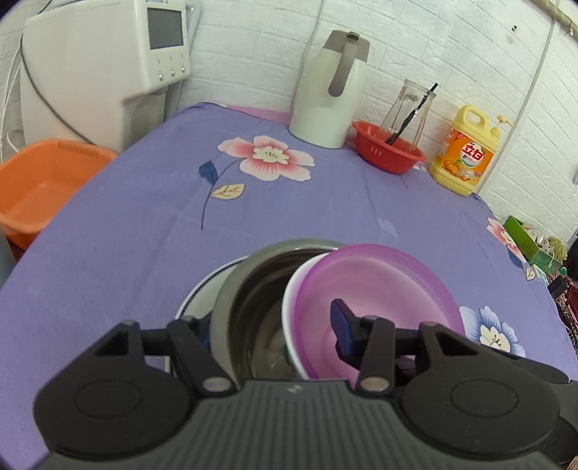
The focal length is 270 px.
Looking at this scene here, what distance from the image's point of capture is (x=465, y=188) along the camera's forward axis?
626 mm

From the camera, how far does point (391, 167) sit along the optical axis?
21.43 inches

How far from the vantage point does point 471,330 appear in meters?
0.264

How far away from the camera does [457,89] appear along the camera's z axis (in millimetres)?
557

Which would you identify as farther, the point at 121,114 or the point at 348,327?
the point at 121,114

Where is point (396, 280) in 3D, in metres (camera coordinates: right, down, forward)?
(0.061, 0.025, 0.160)

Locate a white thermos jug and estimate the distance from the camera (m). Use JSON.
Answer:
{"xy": [332, 90], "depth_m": 0.440}

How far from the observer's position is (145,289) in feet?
0.618

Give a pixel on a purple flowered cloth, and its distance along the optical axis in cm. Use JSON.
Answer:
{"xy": [325, 202], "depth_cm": 37.0}

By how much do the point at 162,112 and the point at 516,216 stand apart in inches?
49.86

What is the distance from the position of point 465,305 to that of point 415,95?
0.421 m

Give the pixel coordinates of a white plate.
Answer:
(201, 293)

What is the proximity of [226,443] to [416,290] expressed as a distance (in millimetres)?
146

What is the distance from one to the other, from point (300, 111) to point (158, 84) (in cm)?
30.3

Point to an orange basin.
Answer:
(39, 180)

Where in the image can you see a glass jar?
(408, 108)

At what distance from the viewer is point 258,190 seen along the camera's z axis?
13.51 inches

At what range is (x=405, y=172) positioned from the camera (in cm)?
59.8

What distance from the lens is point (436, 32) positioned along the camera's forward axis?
1.522 ft

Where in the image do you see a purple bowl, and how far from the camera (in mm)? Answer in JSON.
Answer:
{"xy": [375, 293], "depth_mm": 163}

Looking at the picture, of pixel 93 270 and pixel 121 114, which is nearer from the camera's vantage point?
pixel 93 270

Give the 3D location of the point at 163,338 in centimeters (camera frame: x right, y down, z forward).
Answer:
(-5.0, 3.6, 8.6)

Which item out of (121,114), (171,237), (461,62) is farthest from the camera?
(461,62)
